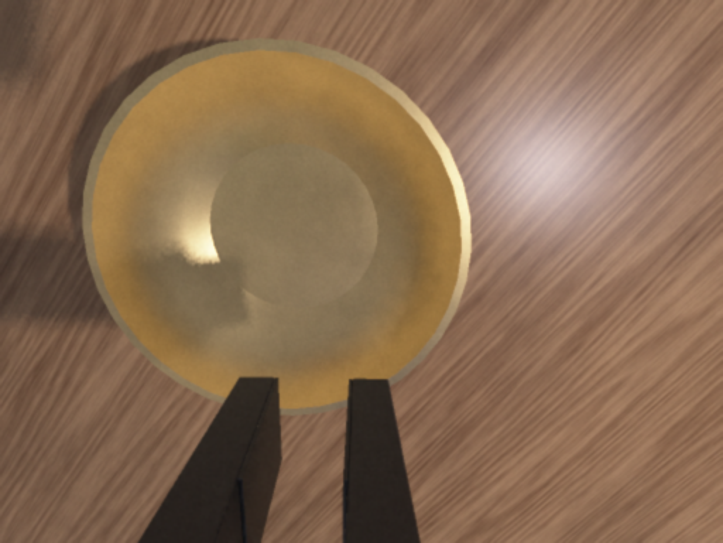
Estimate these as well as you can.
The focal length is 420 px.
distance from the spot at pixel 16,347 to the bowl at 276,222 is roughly 5.4 in
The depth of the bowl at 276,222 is 6.7 in.
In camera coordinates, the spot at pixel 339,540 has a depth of 9.1 in.
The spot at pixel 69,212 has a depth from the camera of 6.8 in.
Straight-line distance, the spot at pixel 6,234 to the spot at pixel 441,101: 7.3 in.
